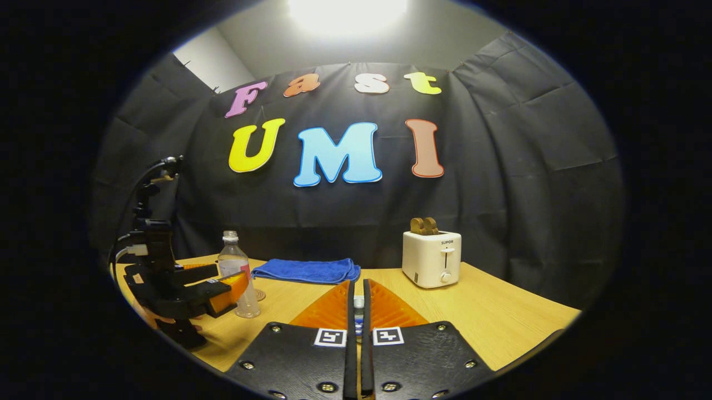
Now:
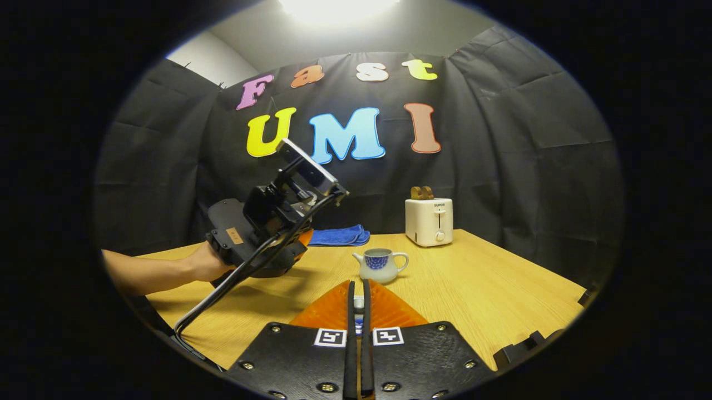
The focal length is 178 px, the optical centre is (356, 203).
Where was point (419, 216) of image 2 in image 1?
[422, 254]
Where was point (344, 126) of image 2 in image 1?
[336, 143]
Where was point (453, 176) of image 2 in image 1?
[456, 203]
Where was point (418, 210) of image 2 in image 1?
[420, 247]
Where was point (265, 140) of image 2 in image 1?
[248, 153]
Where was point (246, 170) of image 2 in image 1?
[226, 186]
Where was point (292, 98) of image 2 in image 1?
[283, 108]
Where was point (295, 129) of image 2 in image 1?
[281, 143]
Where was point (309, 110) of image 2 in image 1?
[299, 123]
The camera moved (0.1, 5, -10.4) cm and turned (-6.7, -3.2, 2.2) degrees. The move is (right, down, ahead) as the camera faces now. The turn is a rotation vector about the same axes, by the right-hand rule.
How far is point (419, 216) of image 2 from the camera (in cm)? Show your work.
Match in image 1: (422, 254)
Lens distortion: too large to triangulate
Estimated depth ≈ 52.6 cm
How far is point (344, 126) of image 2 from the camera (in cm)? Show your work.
Match in image 1: (336, 143)
Lens distortion: too large to triangulate
Estimated depth ≈ 77.2 cm
